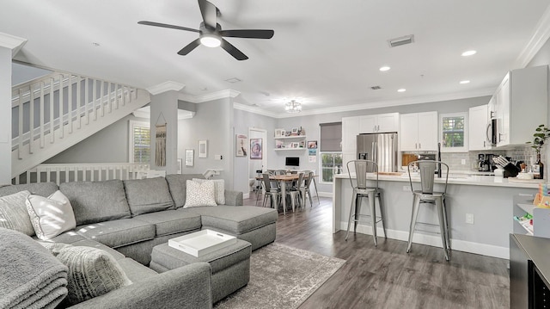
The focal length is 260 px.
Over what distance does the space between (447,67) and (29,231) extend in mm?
5738

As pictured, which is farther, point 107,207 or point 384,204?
point 384,204

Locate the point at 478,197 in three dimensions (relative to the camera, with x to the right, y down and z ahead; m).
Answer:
(2.58, 0.54, 3.25)

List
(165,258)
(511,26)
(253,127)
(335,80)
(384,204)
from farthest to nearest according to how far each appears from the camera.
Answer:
(253,127) → (335,80) → (384,204) → (511,26) → (165,258)

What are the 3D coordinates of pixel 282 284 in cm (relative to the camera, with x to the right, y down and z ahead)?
(7, 122, 240)

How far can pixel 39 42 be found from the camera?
345 cm

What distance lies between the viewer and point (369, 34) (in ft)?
10.2

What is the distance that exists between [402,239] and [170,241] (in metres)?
3.17

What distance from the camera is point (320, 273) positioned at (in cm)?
264

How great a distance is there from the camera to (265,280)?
2.48 meters

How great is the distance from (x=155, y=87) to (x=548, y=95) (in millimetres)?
6234

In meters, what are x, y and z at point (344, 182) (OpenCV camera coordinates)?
(1.16, 0.47, 4.29)

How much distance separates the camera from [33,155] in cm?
448

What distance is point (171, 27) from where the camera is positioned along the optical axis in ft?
8.02

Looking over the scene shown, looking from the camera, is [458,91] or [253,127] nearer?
[458,91]

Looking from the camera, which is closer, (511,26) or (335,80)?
(511,26)

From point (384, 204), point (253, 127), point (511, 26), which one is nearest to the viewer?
point (511, 26)

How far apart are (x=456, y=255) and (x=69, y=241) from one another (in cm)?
415

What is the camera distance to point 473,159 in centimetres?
575

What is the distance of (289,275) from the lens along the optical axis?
102 inches

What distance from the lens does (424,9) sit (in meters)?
2.58

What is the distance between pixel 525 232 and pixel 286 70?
3.64m

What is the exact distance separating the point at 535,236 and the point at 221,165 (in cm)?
519
